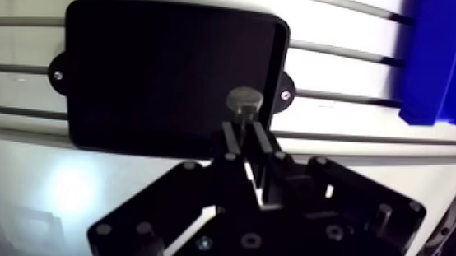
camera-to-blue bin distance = 24.6 centimetres.
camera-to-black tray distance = 28.5 centimetres.
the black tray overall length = 23.2 centimetres.
